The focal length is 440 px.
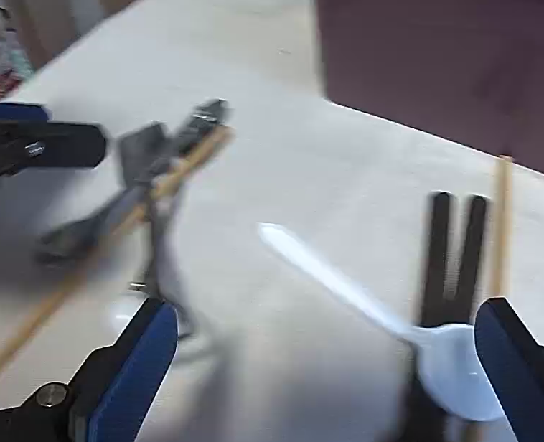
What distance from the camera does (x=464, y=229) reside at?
0.19 meters

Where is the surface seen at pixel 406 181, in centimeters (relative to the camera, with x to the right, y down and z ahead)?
(6.7, -2.0, 21.4)

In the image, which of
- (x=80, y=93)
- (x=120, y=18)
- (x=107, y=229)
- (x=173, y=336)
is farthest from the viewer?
(x=120, y=18)

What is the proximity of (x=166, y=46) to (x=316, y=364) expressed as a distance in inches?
10.22

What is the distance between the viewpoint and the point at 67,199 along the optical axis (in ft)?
0.77

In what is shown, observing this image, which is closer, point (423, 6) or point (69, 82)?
point (423, 6)

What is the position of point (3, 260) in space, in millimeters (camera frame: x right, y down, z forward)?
(-152, 25, 215)

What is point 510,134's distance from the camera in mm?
199

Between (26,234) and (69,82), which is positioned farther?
(69,82)

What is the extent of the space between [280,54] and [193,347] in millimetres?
202

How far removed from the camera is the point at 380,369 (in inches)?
6.41

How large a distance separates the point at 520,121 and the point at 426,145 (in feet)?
0.18

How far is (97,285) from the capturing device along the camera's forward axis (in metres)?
0.20

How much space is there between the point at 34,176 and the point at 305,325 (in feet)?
0.63

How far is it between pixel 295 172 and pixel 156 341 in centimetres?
14.2

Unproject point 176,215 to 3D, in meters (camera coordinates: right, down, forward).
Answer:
(-0.048, -0.002, 0.219)

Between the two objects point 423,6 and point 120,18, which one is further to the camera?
point 120,18

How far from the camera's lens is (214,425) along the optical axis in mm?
158

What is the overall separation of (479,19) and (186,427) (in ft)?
0.68

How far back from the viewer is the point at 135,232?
0.709 feet

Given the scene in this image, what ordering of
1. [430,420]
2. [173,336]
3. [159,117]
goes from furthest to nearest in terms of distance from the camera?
[159,117] → [430,420] → [173,336]

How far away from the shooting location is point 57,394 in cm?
7.5

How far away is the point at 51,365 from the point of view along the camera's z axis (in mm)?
178
